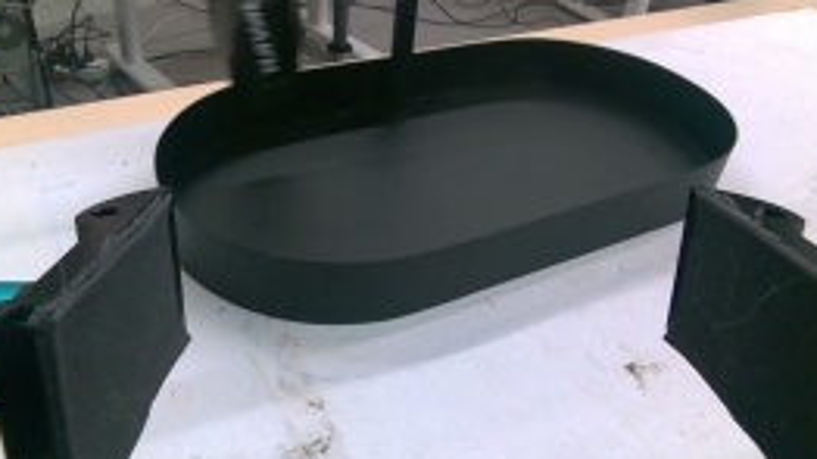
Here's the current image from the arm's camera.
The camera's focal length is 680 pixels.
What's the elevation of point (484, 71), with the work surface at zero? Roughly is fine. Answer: 23 millimetres
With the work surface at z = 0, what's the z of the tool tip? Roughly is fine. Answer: 108 millimetres
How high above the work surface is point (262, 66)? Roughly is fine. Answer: 45 millimetres
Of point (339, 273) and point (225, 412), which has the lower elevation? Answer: Point (225, 412)
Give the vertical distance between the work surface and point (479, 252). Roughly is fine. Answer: 25 millimetres
